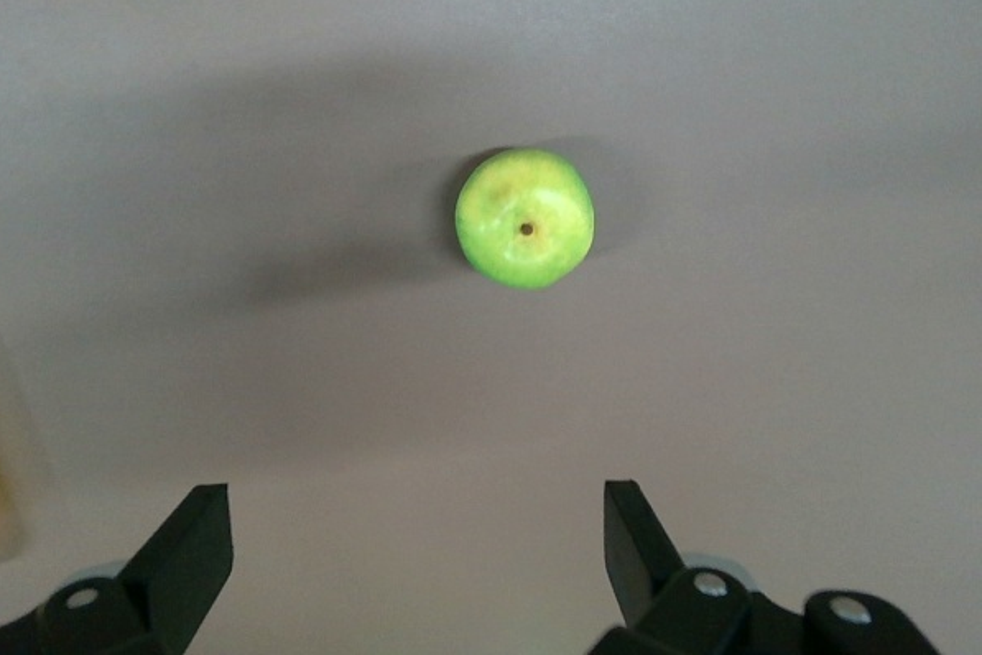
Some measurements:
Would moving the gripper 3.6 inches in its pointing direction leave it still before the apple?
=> yes
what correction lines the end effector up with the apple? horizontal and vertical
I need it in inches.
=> right: 1.9 inches; up: 2.7 inches
